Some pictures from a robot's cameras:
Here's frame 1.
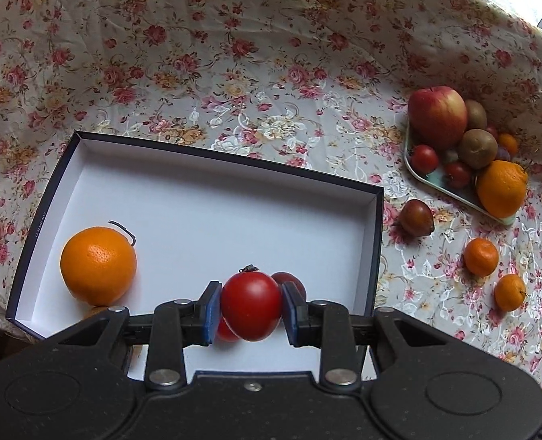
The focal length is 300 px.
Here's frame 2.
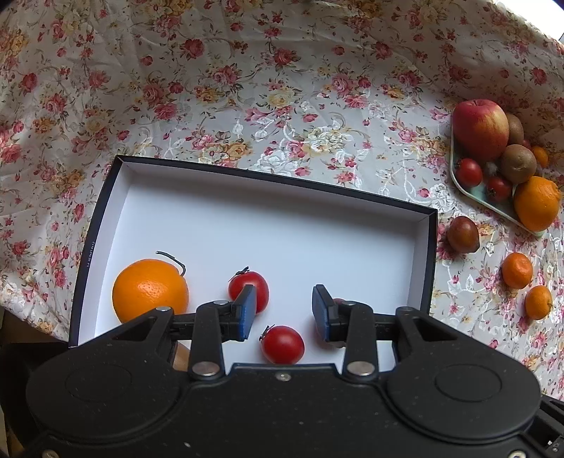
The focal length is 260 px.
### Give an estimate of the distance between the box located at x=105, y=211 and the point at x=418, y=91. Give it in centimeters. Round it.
Approximately 40 cm

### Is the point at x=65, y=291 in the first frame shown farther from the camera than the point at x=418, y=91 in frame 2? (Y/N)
N

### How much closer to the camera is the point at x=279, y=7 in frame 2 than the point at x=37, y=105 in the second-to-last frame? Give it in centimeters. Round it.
4 cm

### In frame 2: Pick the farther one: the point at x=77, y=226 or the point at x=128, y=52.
The point at x=77, y=226

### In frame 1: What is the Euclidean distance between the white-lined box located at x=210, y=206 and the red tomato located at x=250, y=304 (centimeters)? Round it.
Approximately 17 cm

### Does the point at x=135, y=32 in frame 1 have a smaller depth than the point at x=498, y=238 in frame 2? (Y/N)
N

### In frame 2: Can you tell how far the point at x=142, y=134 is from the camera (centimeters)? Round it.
Approximately 28 cm

